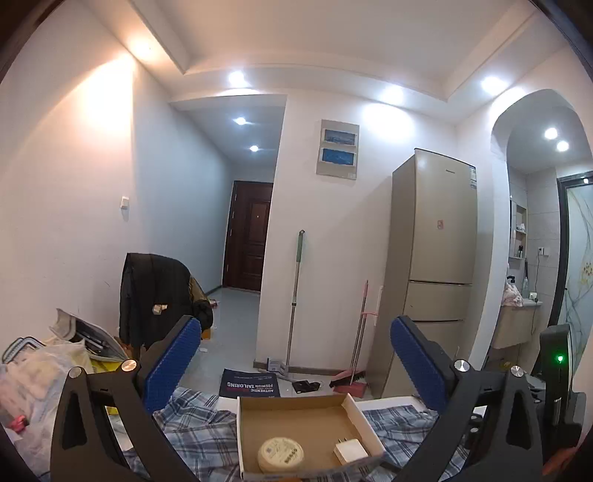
Q: Quick one: depth of the shallow brown cardboard box near (293, 408), in cm? A rough figure will do. Answer in a sentence.
A: Looking through the camera, the shallow brown cardboard box near (293, 408) is about 39 cm away.
Q: Let me know the depth of pixel (327, 191). (Unit: cm) A rough figure will do. Tell me briefly.
A: The camera is separated from pixel (327, 191) by 169 cm.
Q: How far is pixel (440, 118) from where the picture was taken, in cm? A rough figure will do. Tell me briefly.
A: The depth of pixel (440, 118) is 160 cm.
Q: how far away is pixel (301, 371) from the camera in this shot
(Unit: cm) A rough figure will do. Tell me briefly.
A: Judging by eye, pixel (301, 371) is 170 cm from the camera.
Q: The shallow brown cardboard box near (293, 408) from pixel (327, 191), distance, in cm? A rough figure will do. Answer in a sentence.
A: The estimated distance from pixel (327, 191) to the shallow brown cardboard box near (293, 408) is 153 cm.
